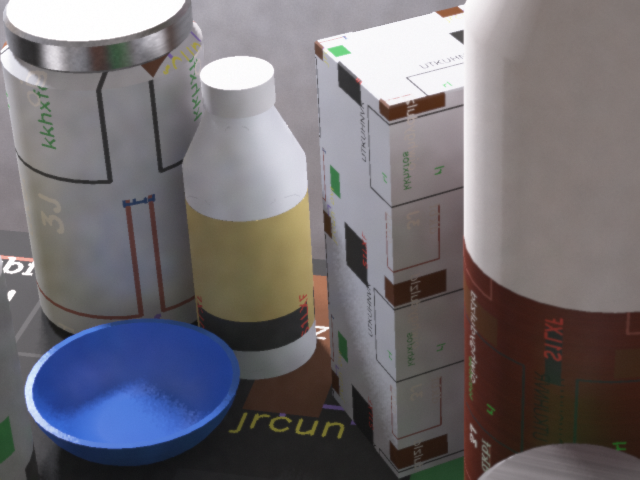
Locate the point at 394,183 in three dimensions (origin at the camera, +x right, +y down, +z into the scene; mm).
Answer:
(27, -20, 612)

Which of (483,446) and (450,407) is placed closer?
(483,446)

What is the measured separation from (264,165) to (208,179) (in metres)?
0.02

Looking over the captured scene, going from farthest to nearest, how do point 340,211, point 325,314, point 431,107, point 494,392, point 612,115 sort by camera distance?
point 325,314 → point 340,211 → point 431,107 → point 494,392 → point 612,115

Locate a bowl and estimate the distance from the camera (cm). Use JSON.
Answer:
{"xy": [133, 390], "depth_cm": 73.7}

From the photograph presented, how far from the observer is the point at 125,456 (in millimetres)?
673

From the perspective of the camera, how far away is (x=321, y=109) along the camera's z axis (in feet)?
2.15

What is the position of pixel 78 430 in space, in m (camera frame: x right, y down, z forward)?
(-0.101, 0.079, 0.713)

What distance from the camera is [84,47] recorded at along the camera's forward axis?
27.23 inches

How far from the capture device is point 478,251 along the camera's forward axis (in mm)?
529

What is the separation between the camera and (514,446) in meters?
0.55

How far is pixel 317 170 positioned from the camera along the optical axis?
102.9 centimetres

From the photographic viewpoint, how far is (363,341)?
68.0cm

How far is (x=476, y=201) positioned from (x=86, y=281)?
276 millimetres

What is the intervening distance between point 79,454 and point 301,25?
0.38m

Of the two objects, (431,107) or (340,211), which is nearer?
(431,107)

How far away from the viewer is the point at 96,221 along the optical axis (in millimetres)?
732

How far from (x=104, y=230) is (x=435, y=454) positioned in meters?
0.17

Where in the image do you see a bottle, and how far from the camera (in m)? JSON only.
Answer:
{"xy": [250, 222], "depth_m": 0.703}
